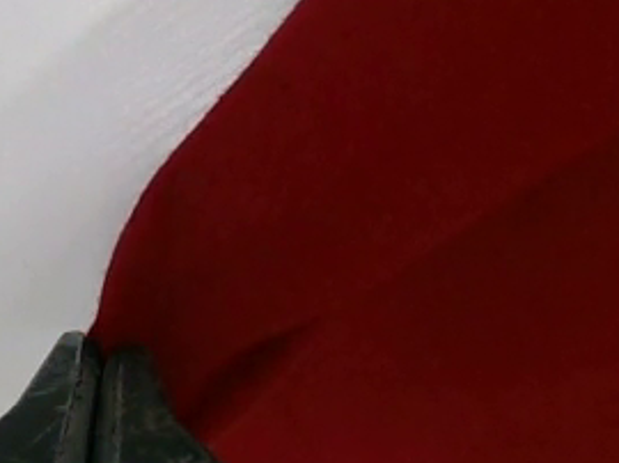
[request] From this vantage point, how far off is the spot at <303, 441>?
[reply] 226 mm
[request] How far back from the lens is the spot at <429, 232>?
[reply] 202 mm
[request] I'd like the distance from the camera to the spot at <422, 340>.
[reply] 214 mm
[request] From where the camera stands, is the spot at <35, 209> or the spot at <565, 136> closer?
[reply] the spot at <565, 136>
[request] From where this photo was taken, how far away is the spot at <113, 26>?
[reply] 247 mm
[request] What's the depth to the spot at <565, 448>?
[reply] 220 mm
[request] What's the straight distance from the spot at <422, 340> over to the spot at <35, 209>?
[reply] 123 mm
